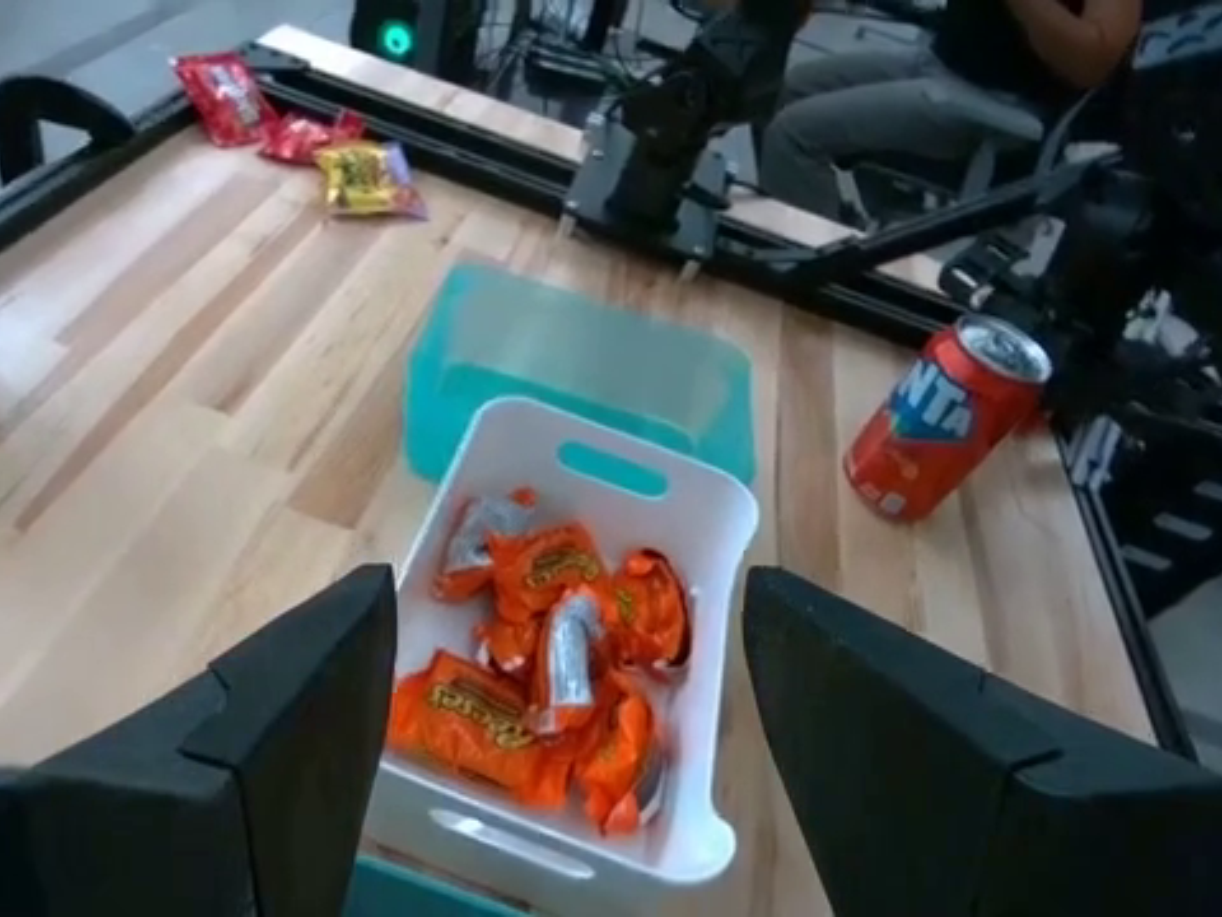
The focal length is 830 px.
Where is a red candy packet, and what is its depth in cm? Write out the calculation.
Position in the image: (220, 80)
Edge pixels: (198, 111), (254, 81)
Size in pixels = √((254 - 198)² + (111 - 81)²) = 64 px
True size ≈ 5.3 cm
Depth = focal length · true size / size in pixels = 830 · 5.3 / 64 = 68.7 cm
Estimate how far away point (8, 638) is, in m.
0.341
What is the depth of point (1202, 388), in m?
0.529
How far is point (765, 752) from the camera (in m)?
0.388
